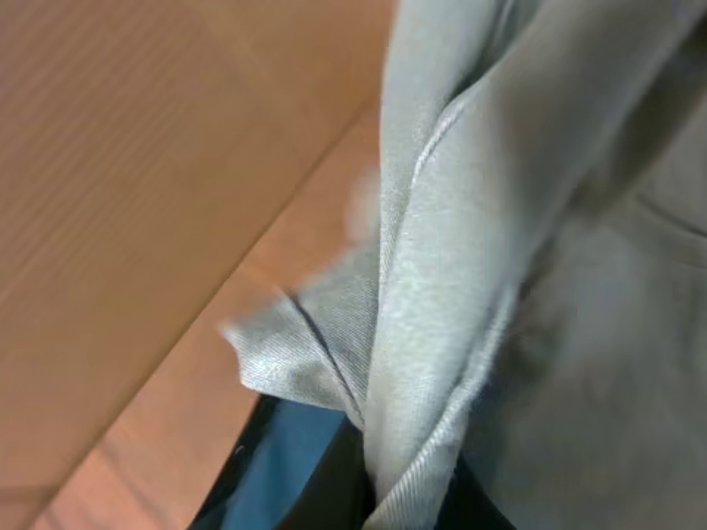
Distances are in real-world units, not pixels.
how far away is pixel (5, 395) from pixel (254, 55) 235 millimeters
Camera distance of pixel (153, 507)? 332 millimeters
Pixel (254, 55) or pixel (314, 498): which one is farther away from the camera? Pixel (254, 55)
Which of the two, pixel (131, 265) or pixel (90, 448), is further from the camera? Pixel (90, 448)
Checking: how far is pixel (268, 49) from my camera right now? 278 millimeters
Compute the depth of pixel (5, 395) in camera coordinates. 281 millimeters
